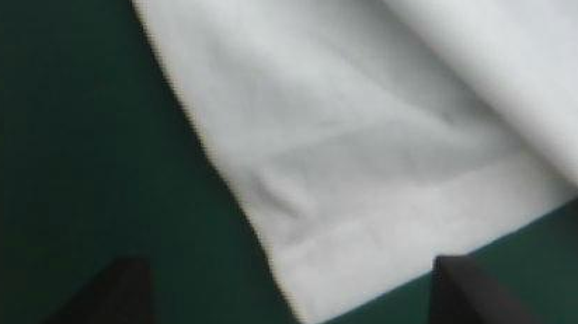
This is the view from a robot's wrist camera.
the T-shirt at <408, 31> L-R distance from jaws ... Right 3.0 cm.
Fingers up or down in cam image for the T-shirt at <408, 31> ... Up.
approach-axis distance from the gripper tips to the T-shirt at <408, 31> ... 7.4 cm.
